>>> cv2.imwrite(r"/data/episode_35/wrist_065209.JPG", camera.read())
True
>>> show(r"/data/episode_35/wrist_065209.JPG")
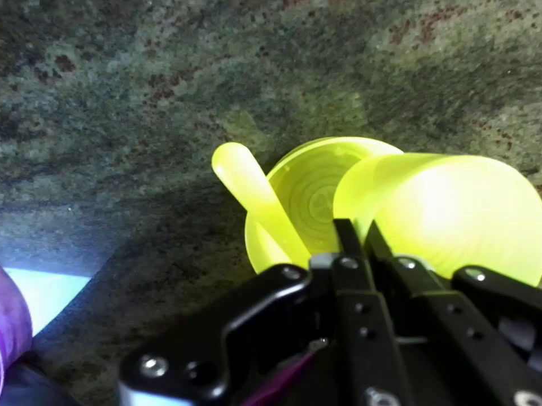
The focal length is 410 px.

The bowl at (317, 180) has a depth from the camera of 28 cm.
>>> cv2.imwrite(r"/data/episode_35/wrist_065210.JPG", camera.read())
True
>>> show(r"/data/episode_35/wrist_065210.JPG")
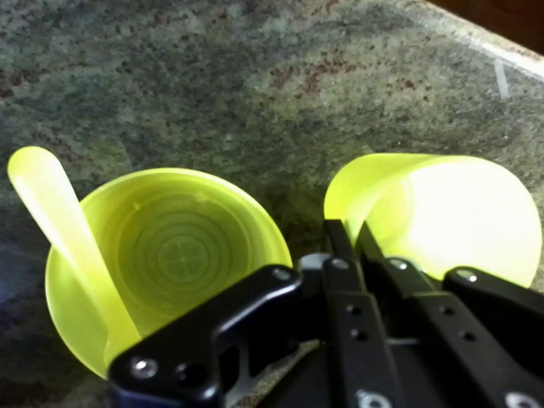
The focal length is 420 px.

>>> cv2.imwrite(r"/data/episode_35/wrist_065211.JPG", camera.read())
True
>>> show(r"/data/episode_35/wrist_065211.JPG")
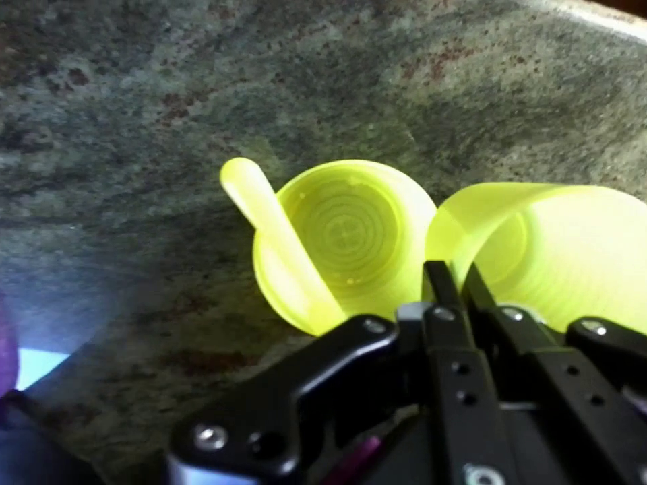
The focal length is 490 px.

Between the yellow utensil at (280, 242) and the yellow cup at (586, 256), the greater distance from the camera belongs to the yellow utensil.
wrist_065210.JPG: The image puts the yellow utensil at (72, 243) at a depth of 19 cm.
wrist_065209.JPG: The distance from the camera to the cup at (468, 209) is 19 cm.
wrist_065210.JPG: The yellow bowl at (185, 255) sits 24 cm from the camera.
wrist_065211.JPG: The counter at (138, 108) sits 32 cm from the camera.
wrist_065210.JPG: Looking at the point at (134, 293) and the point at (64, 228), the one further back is the point at (134, 293).
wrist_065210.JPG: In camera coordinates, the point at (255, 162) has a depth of 24 cm.
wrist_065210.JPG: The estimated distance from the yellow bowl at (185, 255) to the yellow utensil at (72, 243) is 7 cm.
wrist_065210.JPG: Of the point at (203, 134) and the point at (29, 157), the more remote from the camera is the point at (203, 134).
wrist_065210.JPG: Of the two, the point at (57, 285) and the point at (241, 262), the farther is the point at (241, 262).
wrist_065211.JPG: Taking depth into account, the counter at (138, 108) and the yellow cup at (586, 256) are 27 cm apart.
